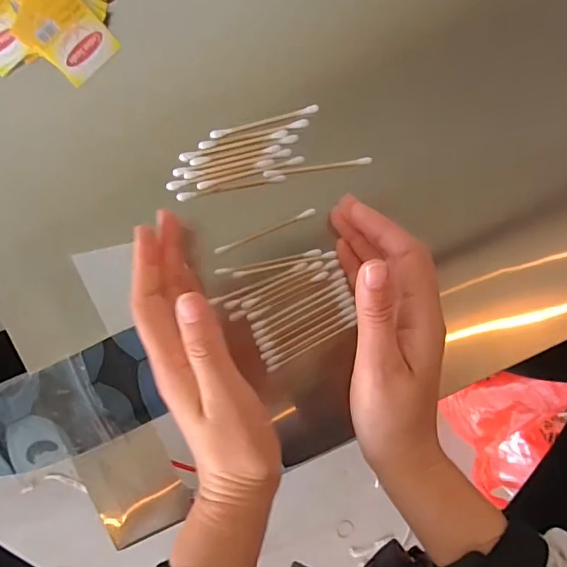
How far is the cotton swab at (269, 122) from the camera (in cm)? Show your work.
Endpoints: (209, 136), (318, 108)
Physical size ≈ 7.2 cm
Size in pixels = sqrt((318 - 209)^2 + (136 - 108)^2) = 113 px
Focal length ≈ 450 px
Depth = focal length * physical size / size in pixels = 450 * 7.2 / 113 = 28.7 cm
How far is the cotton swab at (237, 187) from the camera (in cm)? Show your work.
Endpoints: (175, 198), (286, 177)
Physical size ≈ 7.3 cm
Size in pixels = sqrt((286 - 175)^2 + (198 - 177)^2) = 113 px
Depth = focal length * physical size / size in pixels = 450 * 7.3 / 113 = 29.1 cm
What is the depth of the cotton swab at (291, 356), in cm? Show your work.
Endpoints: (266, 367), (356, 322)
Physical size ≈ 6.7 cm
Size in pixels = sqrt((356 - 266)^2 + (367 - 322)^2) = 101 px
Depth = focal length * physical size / size in pixels = 450 * 6.7 / 101 = 29.9 cm
